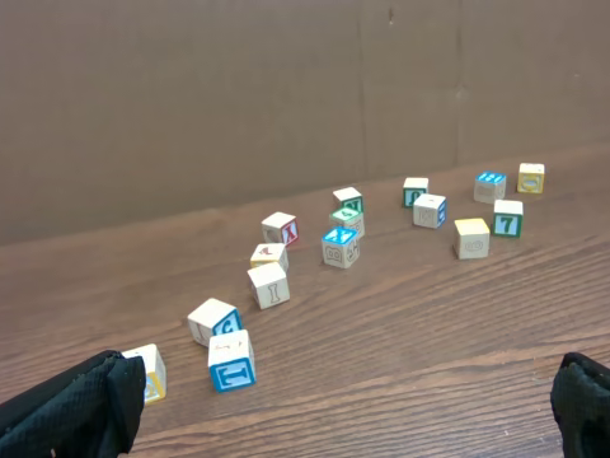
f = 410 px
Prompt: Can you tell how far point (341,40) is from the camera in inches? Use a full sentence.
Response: From the viewpoint of this photo, point (341,40) is 21.8 in away.

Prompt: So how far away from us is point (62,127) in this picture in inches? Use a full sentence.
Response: Point (62,127) appears at a camera distance of 22.7 in.

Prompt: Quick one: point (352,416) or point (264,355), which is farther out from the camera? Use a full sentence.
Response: Of point (264,355) and point (352,416), the one sitting further away is point (264,355).

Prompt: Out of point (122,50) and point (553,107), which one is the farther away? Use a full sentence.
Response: Comparing point (122,50) with point (553,107), the object at greater depth is point (553,107).

